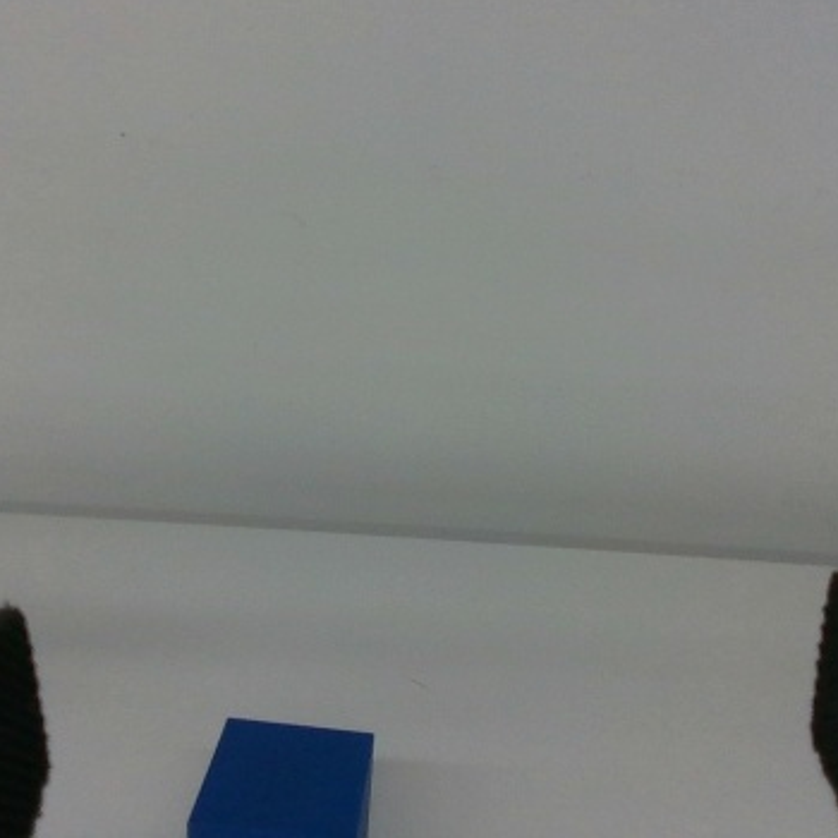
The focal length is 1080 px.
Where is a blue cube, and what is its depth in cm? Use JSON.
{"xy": [283, 779], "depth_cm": 37.1}
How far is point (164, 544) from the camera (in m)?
0.588
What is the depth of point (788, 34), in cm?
55.6
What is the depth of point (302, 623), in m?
0.523
